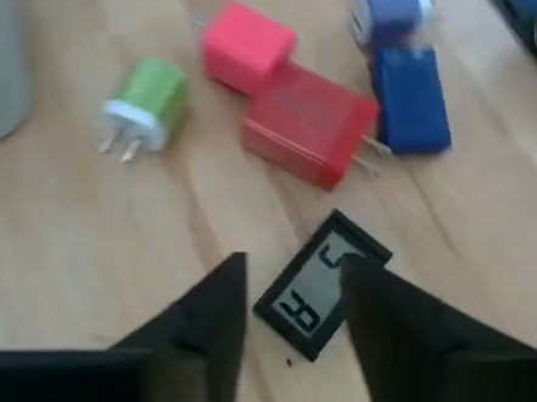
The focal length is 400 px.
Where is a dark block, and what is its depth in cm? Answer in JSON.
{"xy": [321, 293], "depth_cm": 18.6}
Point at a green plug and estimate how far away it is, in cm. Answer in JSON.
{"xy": [146, 102], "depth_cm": 19.4}
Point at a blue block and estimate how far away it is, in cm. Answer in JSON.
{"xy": [409, 95], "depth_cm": 22.1}
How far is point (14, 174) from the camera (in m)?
0.210
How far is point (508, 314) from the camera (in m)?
0.204
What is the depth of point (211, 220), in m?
0.209
